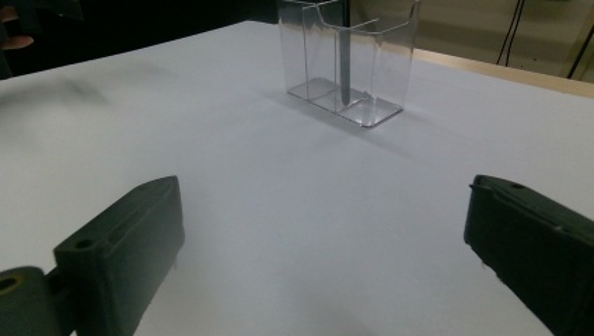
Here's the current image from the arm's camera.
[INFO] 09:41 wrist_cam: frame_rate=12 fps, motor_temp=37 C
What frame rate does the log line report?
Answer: The log line reports a frame rate of 12 fps.
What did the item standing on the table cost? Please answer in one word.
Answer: Unknown
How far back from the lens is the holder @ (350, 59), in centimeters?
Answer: 26 centimeters.
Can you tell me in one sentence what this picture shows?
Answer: A clear plastic holder with compartments stands on a white tabletop, with two dark gripper fingers in the foreground.
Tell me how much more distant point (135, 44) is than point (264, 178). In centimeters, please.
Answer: 67 centimeters.
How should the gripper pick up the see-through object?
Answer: Close gently on its outer sides and lift it upright, since thin clear plastic can crack if squeezed hard.
